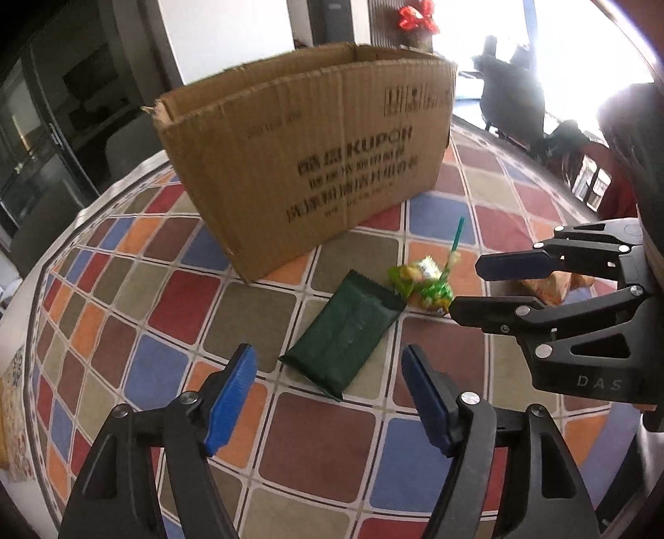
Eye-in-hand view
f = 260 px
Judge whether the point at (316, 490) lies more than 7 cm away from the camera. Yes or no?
yes
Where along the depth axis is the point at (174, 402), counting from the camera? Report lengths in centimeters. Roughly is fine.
7 cm
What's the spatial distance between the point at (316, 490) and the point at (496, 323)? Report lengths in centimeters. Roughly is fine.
15 cm
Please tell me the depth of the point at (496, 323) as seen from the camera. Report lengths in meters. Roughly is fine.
0.10 m
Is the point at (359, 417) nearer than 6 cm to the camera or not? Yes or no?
no
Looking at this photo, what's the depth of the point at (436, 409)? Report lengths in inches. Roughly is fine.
3 in
